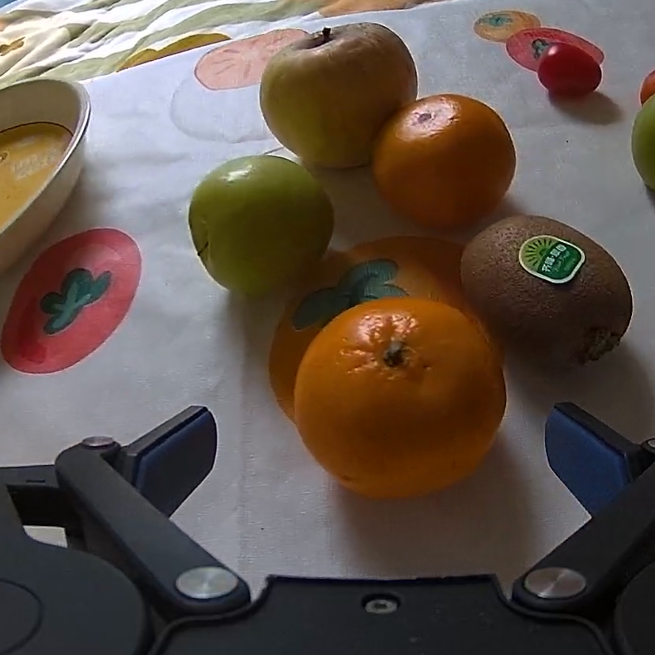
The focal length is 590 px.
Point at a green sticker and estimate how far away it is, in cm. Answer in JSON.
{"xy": [554, 260], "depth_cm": 18.4}
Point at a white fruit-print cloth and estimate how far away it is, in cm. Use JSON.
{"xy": [154, 365], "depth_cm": 22.1}
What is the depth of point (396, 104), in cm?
25.1
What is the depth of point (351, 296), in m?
0.232
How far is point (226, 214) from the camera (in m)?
0.208
